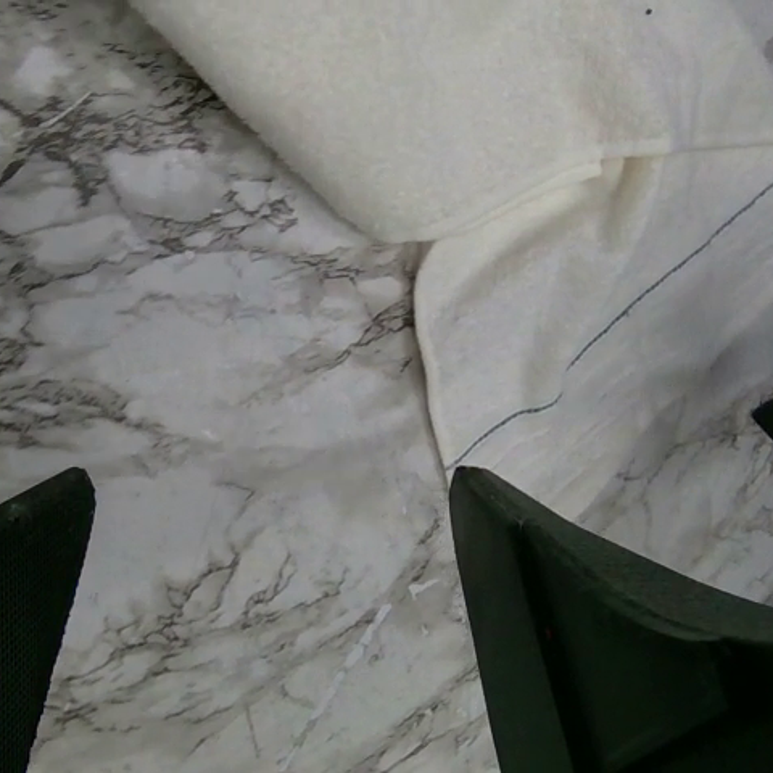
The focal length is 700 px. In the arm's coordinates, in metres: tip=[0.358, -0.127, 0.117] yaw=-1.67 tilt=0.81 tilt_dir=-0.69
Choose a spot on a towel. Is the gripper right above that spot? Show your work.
Towel: at (566, 137)
Going straight down, the gripper lands at: (124, 389)
Gap right in the image ~ 0.184 m
Gap up in the image ~ 0.092 m
Image right, in the arm's axes = (cos(yaw), sin(yaw)) = (cos(-1.67), sin(-1.67)) = (-0.099, -0.995)
Image up, in the arm's axes = (-sin(yaw), cos(yaw)) = (0.995, -0.099)
Move = gap right * image right + gap up * image up = 0.184 * (-0.099, -0.995) + 0.092 * (0.995, -0.099) = (0.073, -0.192) m
New position = tip + move = (0.358, -0.127) + (0.073, -0.192) = (0.431, -0.319) m
Distance to move = sqrt(0.073**2 + (-0.192)**2) = 0.205 m
Lined up (within 0.02 m)? 0.205 >= 0.02, so no
